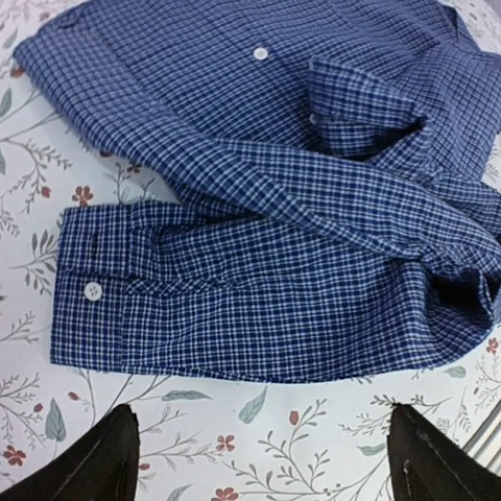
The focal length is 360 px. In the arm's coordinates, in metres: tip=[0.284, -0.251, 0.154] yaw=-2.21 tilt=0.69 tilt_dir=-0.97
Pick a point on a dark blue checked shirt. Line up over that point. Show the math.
Dark blue checked shirt: at (339, 244)
Where the gripper would land: (211, 364)
Error right in the image: about 0.076 m
Error up in the image: about 0.077 m
Image right, in the arm's axes = (cos(yaw), sin(yaw)) = (cos(-2.21), sin(-2.21)) = (-0.597, -0.803)
Image up, in the arm's axes = (-sin(yaw), cos(yaw)) = (0.803, -0.597)
Move = error right * image right + error up * image up = 0.076 * (-0.597, -0.803) + 0.077 * (0.803, -0.597) = (0.016, -0.107) m
Target = tip + move = (0.284, -0.251) + (0.016, -0.107) = (0.300, -0.358) m
Distance to move = sqrt(0.016^2 + (-0.107)^2) = 0.108 m
Lined up before the move (within 0.02 m)? 0.108 >= 0.02, so no
